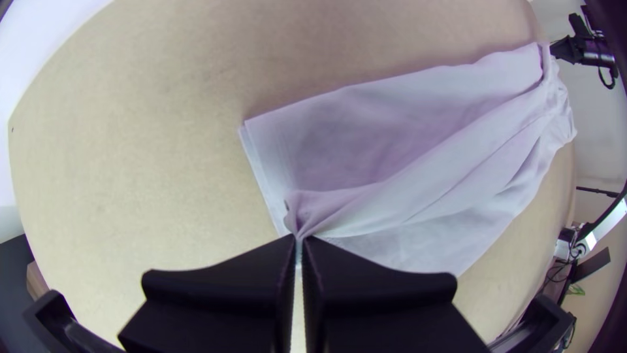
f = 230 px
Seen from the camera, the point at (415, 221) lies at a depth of 155 millimetres.
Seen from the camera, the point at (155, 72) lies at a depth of 125 millimetres.
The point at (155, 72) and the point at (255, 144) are 95 millimetres apart.
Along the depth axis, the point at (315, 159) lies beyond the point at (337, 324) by 106 millimetres.
